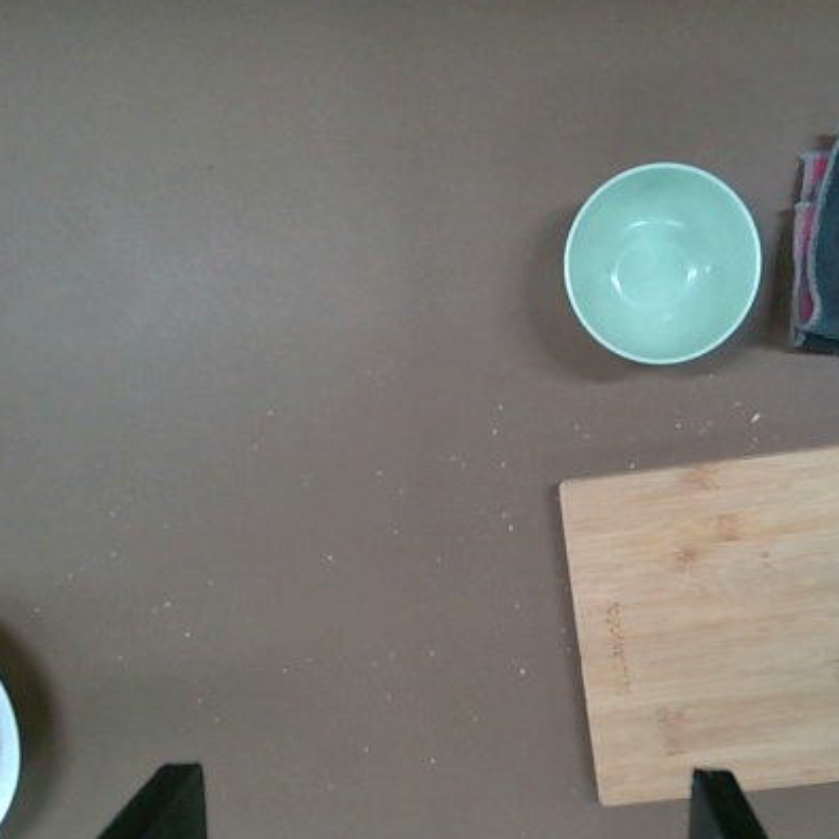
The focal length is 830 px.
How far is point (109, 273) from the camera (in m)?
0.569
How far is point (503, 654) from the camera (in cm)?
59.5
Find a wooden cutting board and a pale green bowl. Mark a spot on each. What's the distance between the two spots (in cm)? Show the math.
Wooden cutting board: at (748, 629), depth ≈ 57.1 cm
Pale green bowl: at (663, 241), depth ≈ 53.4 cm
Offset in the image plane ≈ 26.6 cm
Depth offset = 57.1 - 53.4 = 3.7 cm
Total distance = √(offset in the image plane² + depth offset²) = √(26.6² + 3.7²) = 26.9 cm
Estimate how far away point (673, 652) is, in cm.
57.5
